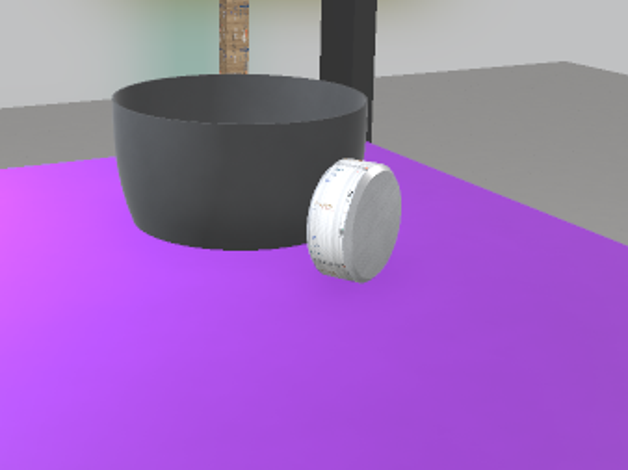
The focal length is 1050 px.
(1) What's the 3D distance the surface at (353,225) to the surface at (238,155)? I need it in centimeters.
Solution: Roughly 11.5 centimeters
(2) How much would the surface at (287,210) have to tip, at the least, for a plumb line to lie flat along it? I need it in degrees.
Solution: Roughly 11°
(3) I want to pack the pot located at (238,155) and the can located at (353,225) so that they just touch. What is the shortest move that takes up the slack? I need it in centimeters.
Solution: Roughly 3.4 centimeters
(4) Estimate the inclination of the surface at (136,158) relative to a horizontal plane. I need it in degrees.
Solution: Roughly 86°
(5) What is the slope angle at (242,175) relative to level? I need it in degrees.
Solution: Roughly 86°
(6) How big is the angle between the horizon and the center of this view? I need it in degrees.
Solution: Roughly 19°
